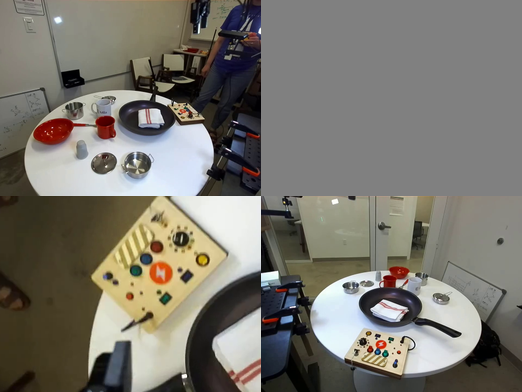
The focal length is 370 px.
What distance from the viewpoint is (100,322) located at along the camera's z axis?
0.721 meters

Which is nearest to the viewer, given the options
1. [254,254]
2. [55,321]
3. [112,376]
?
[112,376]

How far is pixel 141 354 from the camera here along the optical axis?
2.295 feet

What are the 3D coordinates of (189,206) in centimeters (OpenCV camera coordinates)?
(10.1, -14.8, 62.9)

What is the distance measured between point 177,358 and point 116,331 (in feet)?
0.423

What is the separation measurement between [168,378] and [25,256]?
137.8cm

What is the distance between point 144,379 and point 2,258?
1.446m

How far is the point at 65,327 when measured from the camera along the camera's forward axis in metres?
1.881

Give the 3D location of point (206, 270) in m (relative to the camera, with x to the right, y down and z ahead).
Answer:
(0.130, -0.040, 0.620)

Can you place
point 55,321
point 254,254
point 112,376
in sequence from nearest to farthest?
point 112,376 → point 254,254 → point 55,321

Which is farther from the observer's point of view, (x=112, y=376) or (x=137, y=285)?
(x=137, y=285)

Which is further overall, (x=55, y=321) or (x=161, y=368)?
(x=55, y=321)

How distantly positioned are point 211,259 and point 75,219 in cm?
124.0

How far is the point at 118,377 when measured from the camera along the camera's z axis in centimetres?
12.7

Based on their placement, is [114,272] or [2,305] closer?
[114,272]

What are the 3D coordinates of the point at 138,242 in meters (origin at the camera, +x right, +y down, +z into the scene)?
(0.016, -0.092, 0.661)

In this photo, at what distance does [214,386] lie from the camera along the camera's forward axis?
0.636m

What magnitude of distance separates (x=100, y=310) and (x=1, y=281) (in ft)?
4.164

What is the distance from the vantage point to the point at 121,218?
5.489 feet

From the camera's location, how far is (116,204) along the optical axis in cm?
167.0

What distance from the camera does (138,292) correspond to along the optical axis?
2.197ft

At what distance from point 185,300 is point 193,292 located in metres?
0.021

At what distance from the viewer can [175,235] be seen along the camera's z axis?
63.5 centimetres
